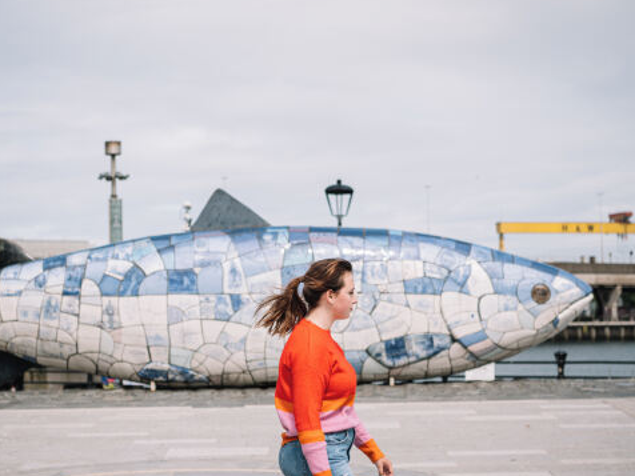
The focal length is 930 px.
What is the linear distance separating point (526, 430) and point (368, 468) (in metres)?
3.30

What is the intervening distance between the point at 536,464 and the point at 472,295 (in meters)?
7.87

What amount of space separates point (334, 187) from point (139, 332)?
16.2 ft

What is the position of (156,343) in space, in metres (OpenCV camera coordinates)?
(-2.88, 1.89, 16.48)

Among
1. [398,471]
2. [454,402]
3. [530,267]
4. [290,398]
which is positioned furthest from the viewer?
[530,267]

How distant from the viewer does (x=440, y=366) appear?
17.0 meters

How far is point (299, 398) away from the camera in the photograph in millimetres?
4120

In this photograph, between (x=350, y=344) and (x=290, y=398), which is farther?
(x=350, y=344)

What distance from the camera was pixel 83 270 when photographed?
16.7 metres

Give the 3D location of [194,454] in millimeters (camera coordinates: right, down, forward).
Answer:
(-1340, 2348, 10006)

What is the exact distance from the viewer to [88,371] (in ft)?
55.8

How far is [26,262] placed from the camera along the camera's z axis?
56.7 ft

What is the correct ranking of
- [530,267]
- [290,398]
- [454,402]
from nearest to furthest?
[290,398], [454,402], [530,267]

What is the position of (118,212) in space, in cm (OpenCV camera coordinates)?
(-574, -73, 2653)

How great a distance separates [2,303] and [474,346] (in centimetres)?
857

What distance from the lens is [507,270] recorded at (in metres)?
17.4

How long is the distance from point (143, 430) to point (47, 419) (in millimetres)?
1969

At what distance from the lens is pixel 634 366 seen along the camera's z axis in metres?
47.5

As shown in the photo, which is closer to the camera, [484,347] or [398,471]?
[398,471]

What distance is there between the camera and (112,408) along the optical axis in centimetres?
1407

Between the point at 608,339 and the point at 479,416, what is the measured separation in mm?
57337

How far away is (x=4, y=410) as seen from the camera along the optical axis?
14.2 meters

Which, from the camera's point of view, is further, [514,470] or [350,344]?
[350,344]
